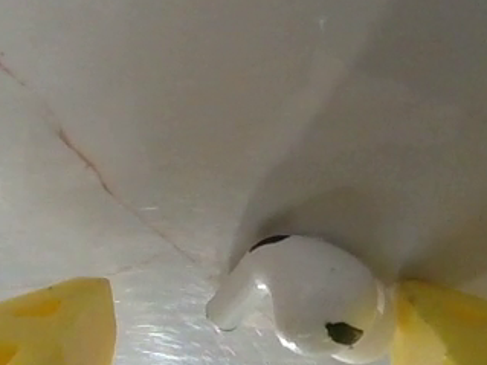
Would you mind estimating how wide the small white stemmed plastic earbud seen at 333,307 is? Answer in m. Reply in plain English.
The estimated width of the small white stemmed plastic earbud seen at 333,307 is 0.015 meters.
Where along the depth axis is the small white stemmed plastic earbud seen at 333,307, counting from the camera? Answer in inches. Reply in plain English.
In camera coordinates, the small white stemmed plastic earbud seen at 333,307 has a depth of 3.3 inches.
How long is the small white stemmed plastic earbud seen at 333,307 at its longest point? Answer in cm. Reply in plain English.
The longest visible dimension of the small white stemmed plastic earbud seen at 333,307 is 2.6 centimeters.
